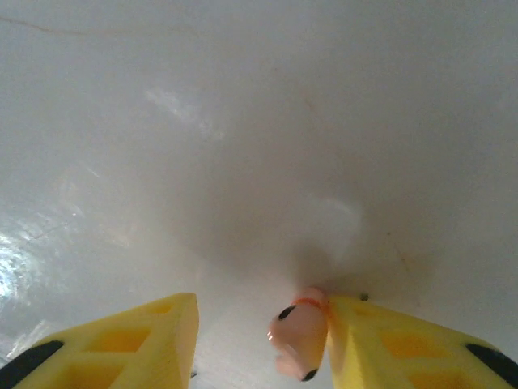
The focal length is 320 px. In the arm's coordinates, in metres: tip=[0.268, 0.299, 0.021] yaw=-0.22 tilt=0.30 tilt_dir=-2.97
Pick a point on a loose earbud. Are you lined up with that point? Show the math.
Loose earbud: at (299, 343)
Spot straight below the gripper: (268, 289)
Gap right in the picture ~ 0.012 m
Gap up in the picture ~ 0.006 m (as if seen from straight overhead; perspective puts the point's pixel below the landing spot)
Picture right, in the arm's axes = (cos(yaw), sin(yaw)) = (cos(-0.22), sin(-0.22)) = (0.976, -0.218)
Picture up, in the arm's axes = (-sin(yaw), cos(yaw)) = (0.218, 0.976)
Move = gap right * picture right + gap up * picture up = 0.012 * (0.976, -0.218) + 0.006 * (0.218, 0.976) = (0.013, 0.003) m
Target = tip + move = (0.268, 0.299) + (0.013, 0.003) = (0.281, 0.302) m
Length of the move = sqrt(0.013**2 + 0.003**2) = 0.013 m
Lined up (within 0.02 m)? 0.013 < 0.02, so yes
